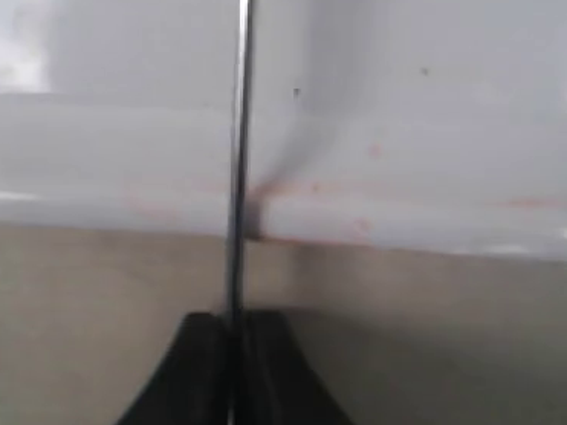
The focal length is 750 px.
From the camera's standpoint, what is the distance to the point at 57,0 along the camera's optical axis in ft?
0.386

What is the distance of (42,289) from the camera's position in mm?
133

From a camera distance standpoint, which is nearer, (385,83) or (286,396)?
(286,396)

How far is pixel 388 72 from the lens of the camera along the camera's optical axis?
0.114 metres

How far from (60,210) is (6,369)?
0.119 ft

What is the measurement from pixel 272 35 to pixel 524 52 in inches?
1.45

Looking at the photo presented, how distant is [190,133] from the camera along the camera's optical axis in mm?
120

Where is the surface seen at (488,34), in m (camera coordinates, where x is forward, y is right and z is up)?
(0.111, 0.030, 0.026)

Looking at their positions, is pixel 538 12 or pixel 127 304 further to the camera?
pixel 127 304

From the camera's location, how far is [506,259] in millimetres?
120

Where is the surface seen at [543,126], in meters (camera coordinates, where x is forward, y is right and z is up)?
(0.113, 0.038, 0.013)

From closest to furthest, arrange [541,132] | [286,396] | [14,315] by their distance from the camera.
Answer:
[286,396] < [541,132] < [14,315]

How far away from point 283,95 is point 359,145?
0.56 inches

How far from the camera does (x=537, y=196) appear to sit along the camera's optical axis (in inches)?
4.47

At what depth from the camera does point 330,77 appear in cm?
11.5

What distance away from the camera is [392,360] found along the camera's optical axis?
0.127 meters

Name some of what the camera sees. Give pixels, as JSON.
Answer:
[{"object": "skewer", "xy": [242, 61]}]
